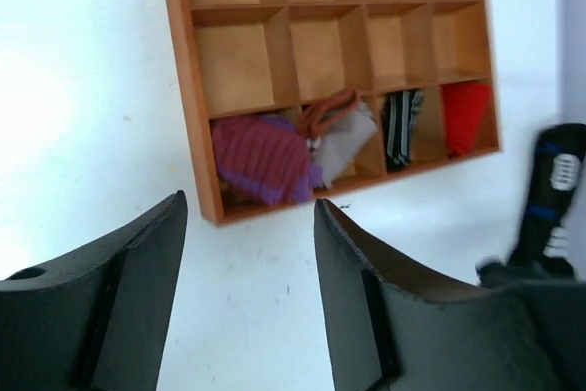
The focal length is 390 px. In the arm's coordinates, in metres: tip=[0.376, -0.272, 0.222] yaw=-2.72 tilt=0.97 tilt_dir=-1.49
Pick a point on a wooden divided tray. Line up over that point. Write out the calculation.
Wooden divided tray: pixel (294, 10)
Going straight down, the gripper lands at: (152, 179)
Offset right in the image ≈ 0.115 m
Offset up in the image ≈ 0.154 m
Image right, in the arm's axes = (cos(yaw), sin(yaw)) = (cos(-2.72), sin(-2.72)) = (-0.912, -0.409)
Image up, in the arm's axes = (-sin(yaw), cos(yaw)) = (0.409, -0.912)
Move = offset right · image right + offset up · image up = 0.115 · (-0.912, -0.409) + 0.154 · (0.409, -0.912) = (-0.042, -0.187) m
New position = tip + move = (0.376, -0.272) + (-0.042, -0.187) = (0.334, -0.459) m
Distance to move = √((-0.042)² + (-0.187)²) = 0.192 m
Lined up already (within 0.02 m)? 0.192 ≥ 0.02, so no
